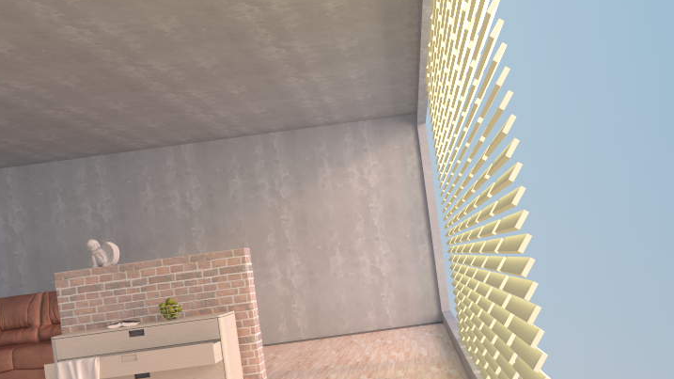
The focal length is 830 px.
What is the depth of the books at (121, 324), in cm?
584.6
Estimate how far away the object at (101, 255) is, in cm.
621.8
